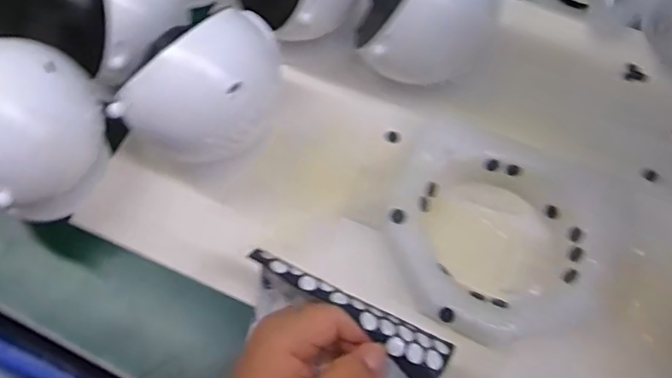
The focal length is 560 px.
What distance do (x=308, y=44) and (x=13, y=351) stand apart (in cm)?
39.0

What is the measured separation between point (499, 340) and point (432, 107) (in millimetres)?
175

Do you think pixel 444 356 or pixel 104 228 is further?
pixel 104 228

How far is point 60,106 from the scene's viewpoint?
337mm

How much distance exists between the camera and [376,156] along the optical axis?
432mm

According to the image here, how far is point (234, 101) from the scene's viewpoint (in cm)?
33.2

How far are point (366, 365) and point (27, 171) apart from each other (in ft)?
0.753

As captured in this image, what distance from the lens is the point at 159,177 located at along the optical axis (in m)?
0.414

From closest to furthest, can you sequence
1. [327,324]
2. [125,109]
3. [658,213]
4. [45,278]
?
[327,324] < [125,109] < [45,278] < [658,213]

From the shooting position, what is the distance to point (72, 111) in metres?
0.345

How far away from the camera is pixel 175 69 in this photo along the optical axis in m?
0.321

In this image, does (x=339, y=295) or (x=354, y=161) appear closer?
(x=339, y=295)

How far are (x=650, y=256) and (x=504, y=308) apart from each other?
0.128m

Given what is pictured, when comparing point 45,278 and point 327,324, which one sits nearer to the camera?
point 327,324

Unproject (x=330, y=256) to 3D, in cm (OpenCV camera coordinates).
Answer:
(-0.6, 4.7, 40.7)

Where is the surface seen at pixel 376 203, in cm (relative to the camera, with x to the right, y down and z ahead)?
(2.8, 0.9, 41.2)

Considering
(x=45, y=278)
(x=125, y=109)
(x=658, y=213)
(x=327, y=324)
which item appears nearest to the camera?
(x=327, y=324)

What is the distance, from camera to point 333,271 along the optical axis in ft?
1.327

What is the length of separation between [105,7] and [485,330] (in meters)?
0.313

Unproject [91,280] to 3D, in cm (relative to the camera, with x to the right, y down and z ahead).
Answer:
(-17.2, 6.3, 38.9)

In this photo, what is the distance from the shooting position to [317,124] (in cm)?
43.7

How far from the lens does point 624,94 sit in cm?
47.1

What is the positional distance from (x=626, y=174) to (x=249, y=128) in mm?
292
